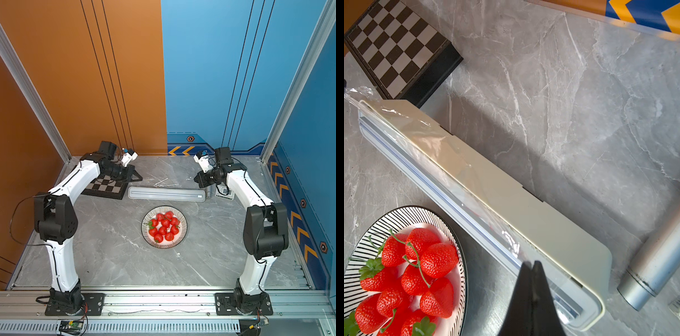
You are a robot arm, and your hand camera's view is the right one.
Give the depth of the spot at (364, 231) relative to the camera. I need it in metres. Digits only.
0.366
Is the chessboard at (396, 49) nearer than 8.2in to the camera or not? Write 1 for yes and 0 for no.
0
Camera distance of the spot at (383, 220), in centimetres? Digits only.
30.3
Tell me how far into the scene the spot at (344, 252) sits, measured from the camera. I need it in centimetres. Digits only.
37.1
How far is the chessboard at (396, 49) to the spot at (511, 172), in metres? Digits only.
0.351
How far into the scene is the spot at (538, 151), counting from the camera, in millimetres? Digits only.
280
